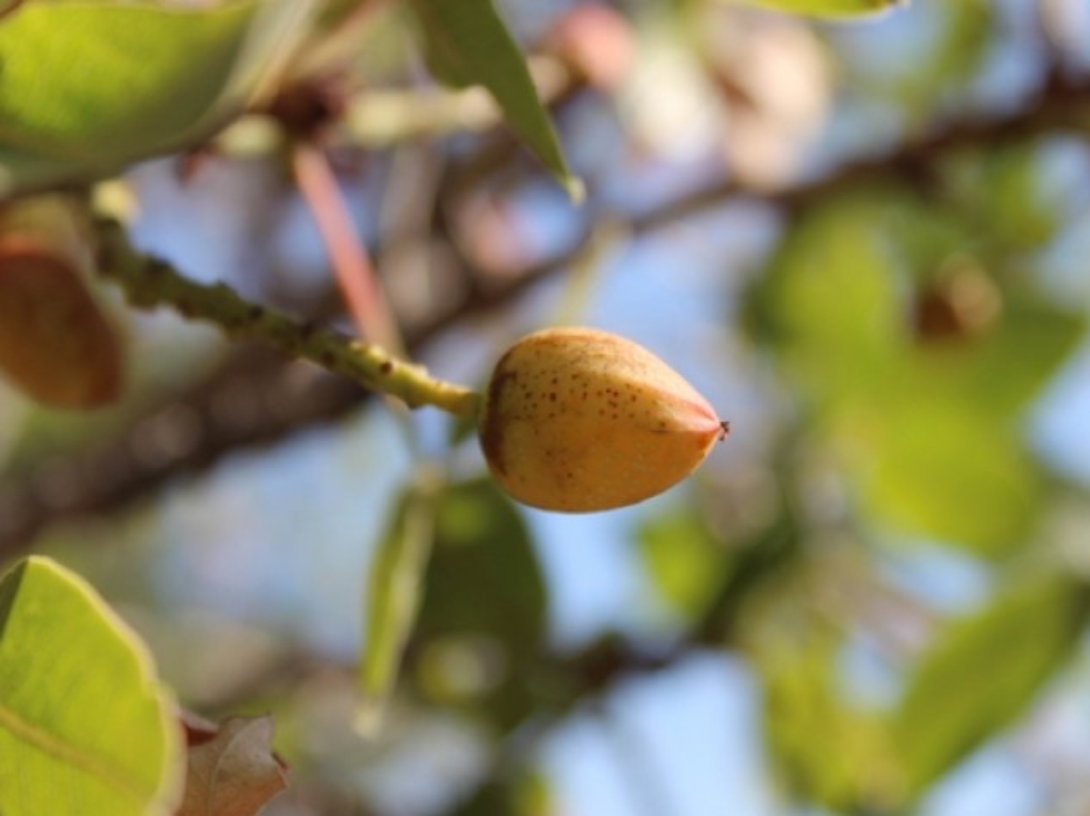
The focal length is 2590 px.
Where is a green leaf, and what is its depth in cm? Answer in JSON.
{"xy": [396, 589], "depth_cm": 26.8}
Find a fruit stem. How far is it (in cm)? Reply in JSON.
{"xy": [271, 326], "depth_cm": 22.8}
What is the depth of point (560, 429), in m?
0.219
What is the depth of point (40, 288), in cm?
26.1
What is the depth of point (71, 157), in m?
0.219
